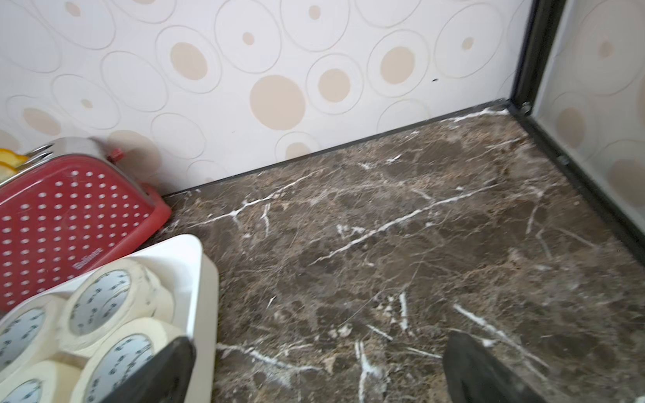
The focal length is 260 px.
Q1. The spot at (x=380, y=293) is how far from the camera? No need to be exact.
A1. 32 cm.

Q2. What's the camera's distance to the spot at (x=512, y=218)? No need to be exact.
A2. 32 cm.

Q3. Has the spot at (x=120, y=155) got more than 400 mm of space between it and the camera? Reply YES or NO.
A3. YES.

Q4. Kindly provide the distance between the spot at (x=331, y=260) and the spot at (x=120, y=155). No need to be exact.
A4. 44 cm.

